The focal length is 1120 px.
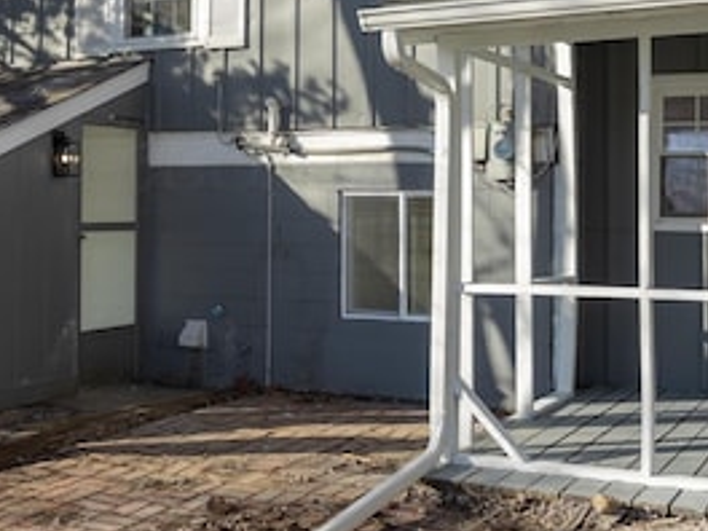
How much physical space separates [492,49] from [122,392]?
399cm

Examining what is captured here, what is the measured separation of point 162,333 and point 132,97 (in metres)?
1.93

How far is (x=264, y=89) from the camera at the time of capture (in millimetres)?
8645

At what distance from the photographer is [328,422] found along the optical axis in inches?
298

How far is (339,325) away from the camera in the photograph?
27.8ft

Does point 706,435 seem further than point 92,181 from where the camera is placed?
No

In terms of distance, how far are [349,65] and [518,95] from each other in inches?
55.5

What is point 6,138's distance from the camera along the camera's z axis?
765 cm

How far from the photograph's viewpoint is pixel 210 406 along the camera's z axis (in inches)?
326

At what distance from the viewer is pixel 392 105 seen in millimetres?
8147

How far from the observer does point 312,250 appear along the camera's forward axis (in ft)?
28.0

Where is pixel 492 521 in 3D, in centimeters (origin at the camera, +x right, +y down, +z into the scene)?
(63, 117, 534)

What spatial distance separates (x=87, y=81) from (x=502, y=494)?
15.7 feet

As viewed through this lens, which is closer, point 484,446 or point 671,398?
point 484,446

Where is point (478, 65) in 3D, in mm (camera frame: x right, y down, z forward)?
(891, -1436, 8032)

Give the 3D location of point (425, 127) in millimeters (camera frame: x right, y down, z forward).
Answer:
(504, -992, 8025)

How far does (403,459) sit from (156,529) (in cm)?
168

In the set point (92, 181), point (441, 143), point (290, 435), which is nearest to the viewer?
point (441, 143)

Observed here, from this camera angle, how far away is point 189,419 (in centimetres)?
778

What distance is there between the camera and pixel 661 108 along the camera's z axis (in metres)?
7.99

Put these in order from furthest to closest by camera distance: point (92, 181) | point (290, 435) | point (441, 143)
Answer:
point (92, 181) → point (290, 435) → point (441, 143)

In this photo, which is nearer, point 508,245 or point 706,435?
point 706,435

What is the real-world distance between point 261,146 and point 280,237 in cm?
73
